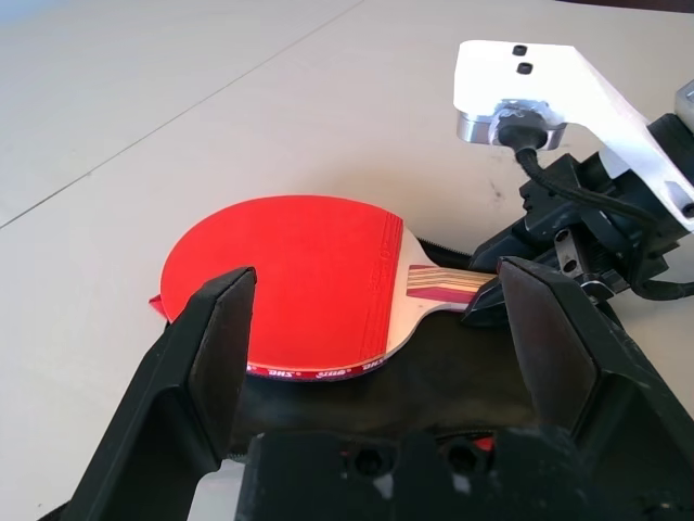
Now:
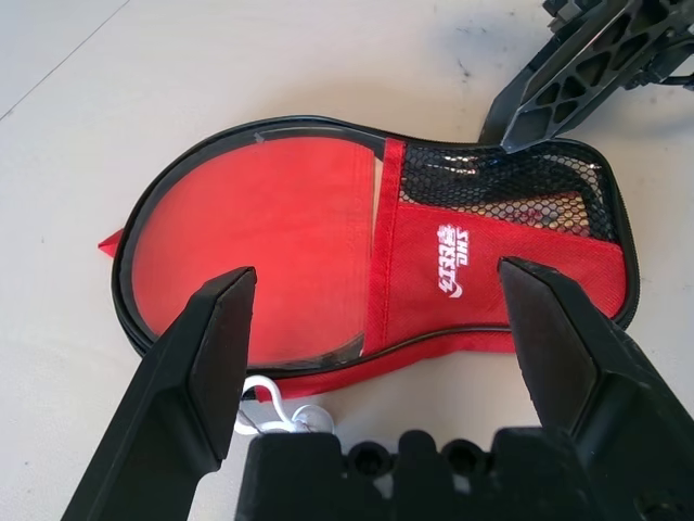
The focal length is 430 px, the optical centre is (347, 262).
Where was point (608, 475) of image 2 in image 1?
on the gripper
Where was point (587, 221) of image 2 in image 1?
hidden
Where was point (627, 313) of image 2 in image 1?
hidden
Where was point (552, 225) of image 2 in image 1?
hidden
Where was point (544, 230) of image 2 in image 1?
hidden
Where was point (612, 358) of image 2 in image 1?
on the gripper
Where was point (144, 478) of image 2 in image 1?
on the gripper
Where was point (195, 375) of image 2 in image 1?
on the gripper
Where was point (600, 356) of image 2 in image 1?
on the gripper
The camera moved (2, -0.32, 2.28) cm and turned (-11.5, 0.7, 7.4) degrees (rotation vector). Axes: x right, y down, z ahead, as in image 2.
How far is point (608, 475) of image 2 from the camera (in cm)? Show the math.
In image 1: it moves with the camera, so can't triangulate
Depth by eye ≈ 7.7 cm
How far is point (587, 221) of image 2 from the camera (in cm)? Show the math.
In image 1: hidden, so can't triangulate
Depth by eye ≈ 22.2 cm
